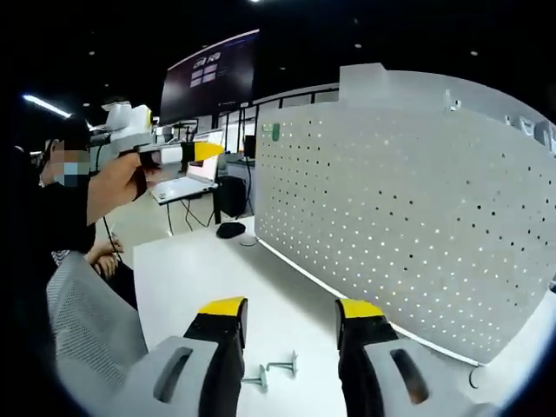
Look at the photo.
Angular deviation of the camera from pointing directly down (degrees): 71
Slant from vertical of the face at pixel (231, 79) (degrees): 2
